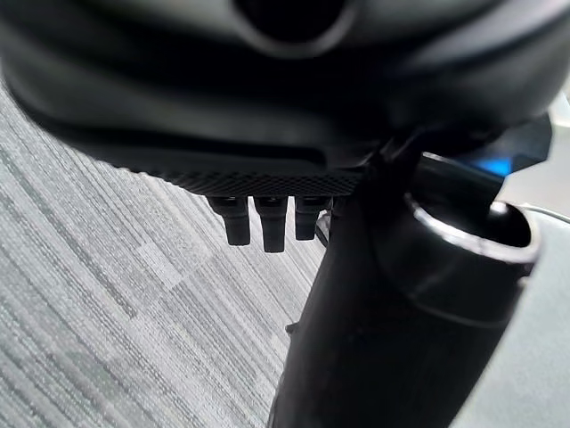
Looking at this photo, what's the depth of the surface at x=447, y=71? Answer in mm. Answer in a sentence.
From where the picture was taken, the surface at x=447, y=71 is about 46 millimetres away.
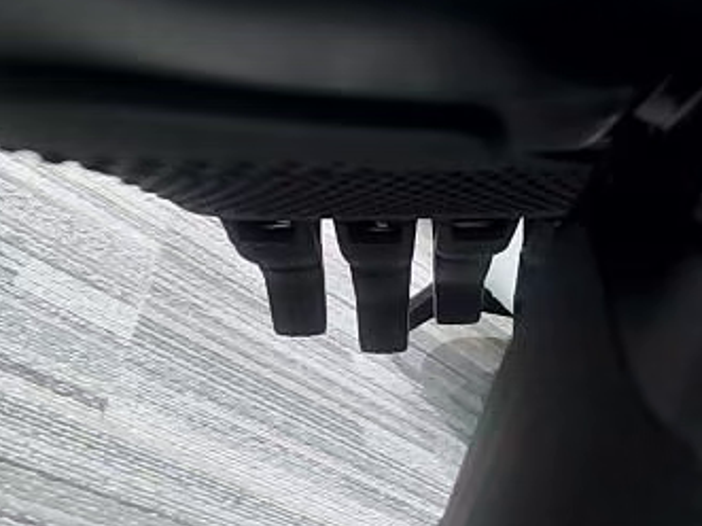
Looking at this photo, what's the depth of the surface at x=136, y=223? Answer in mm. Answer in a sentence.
From where the picture was taken, the surface at x=136, y=223 is about 605 millimetres away.
